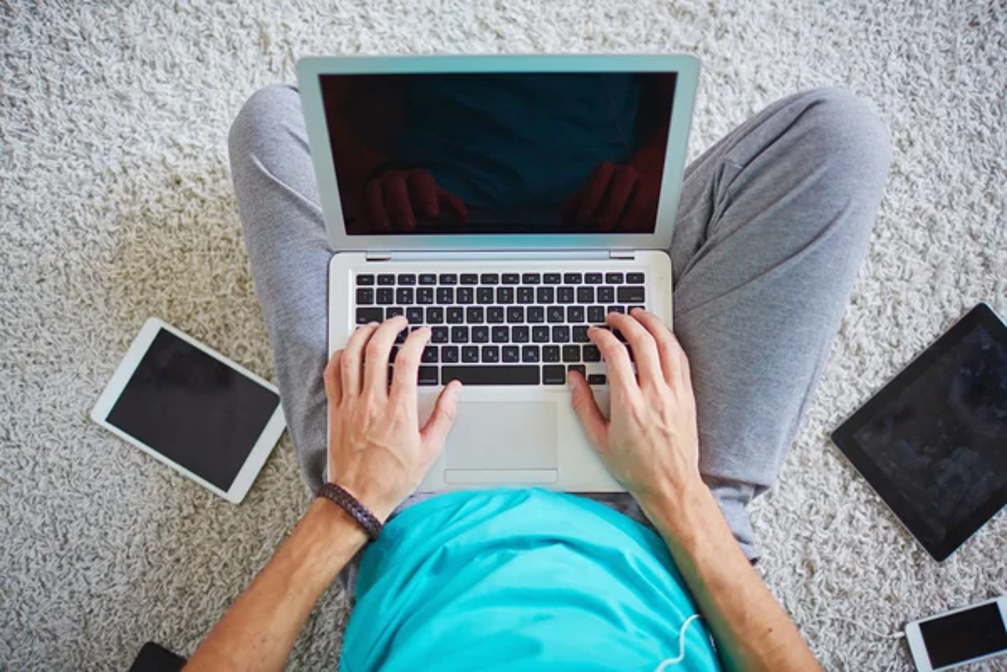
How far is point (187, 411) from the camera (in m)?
1.000
